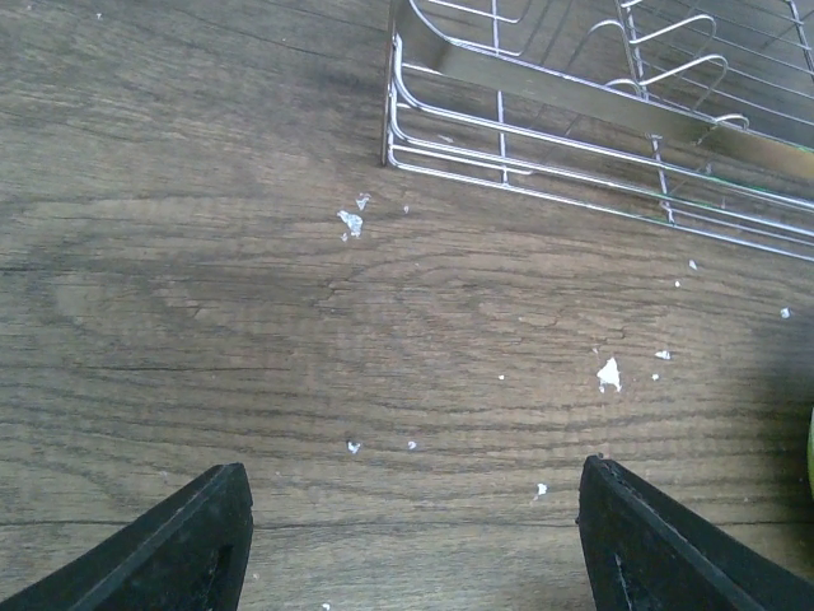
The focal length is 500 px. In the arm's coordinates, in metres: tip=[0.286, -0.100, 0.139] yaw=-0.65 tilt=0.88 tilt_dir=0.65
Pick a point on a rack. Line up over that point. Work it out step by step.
Rack: pixel (654, 111)
Spot straight below the gripper: (322, 507)
Offset right in the image ≈ 0.098 m
Offset up in the image ≈ 0.135 m
Image right, in the arm's axes = (cos(yaw), sin(yaw)) = (cos(-0.65), sin(-0.65)) = (0.796, -0.605)
Image up, in the arm's axes = (-sin(yaw), cos(yaw)) = (0.605, 0.796)
Move = offset right · image right + offset up · image up = 0.098 · (0.796, -0.605) + 0.135 · (0.605, 0.796) = (0.160, 0.048) m
Target = tip + move = (0.286, -0.100) + (0.160, 0.048) = (0.446, -0.052) m
Distance to move = √(0.160² + 0.048²) = 0.167 m
Lined up before moving (within 0.02 m)? 0.167 ≥ 0.02, so no
